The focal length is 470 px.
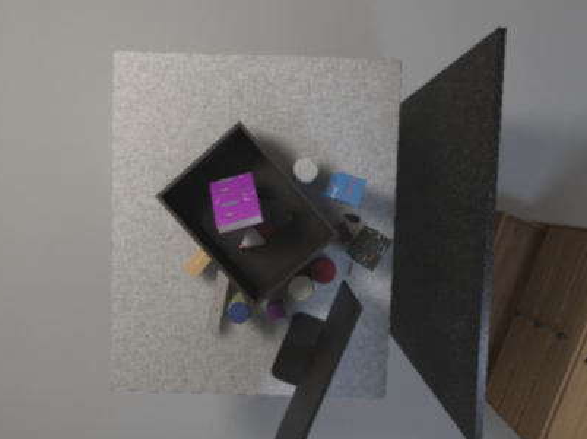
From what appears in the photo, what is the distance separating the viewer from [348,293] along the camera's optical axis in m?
1.204

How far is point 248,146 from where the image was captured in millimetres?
1397

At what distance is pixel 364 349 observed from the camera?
1.442 meters

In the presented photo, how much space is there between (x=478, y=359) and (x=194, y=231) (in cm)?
80.4

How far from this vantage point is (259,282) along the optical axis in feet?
4.663

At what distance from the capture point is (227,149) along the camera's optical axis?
1391 mm

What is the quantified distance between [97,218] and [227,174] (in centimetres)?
119.3

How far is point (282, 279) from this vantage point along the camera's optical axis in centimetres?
126.6

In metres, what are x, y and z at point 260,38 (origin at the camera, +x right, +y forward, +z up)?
(-0.159, 2.264, 0.870)

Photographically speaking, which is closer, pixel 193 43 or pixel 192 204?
pixel 192 204

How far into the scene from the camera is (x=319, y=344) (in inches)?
51.17

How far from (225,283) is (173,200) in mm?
285

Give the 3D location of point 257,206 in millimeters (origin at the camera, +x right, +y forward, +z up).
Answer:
(-95, 1238, 35)

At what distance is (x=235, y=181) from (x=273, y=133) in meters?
0.199

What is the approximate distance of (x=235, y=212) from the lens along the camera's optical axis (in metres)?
1.236

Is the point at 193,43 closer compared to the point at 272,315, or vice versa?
the point at 272,315
